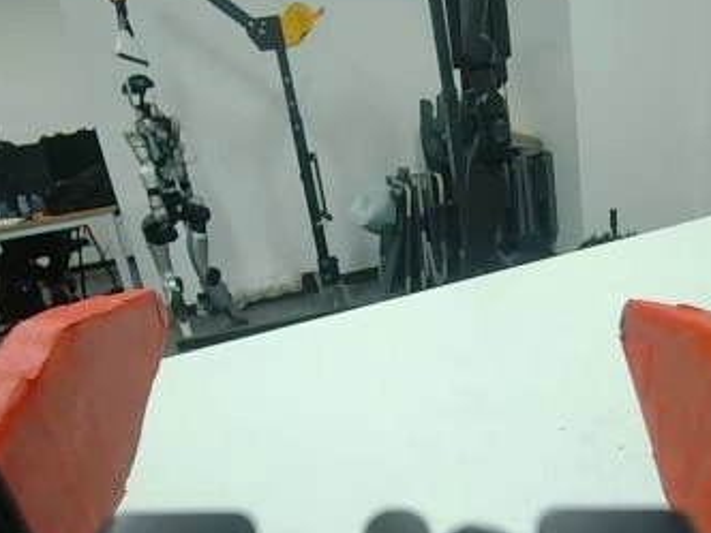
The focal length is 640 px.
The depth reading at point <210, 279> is 3.1 metres.
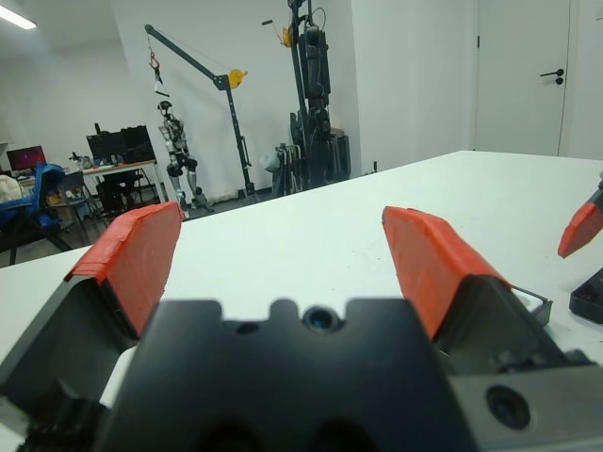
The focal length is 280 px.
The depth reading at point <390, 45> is 2.1 metres.
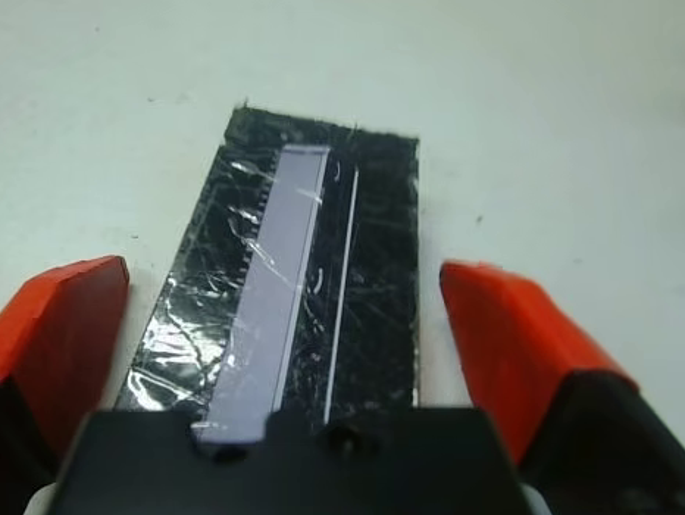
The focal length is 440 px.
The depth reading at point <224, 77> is 0.2 metres.
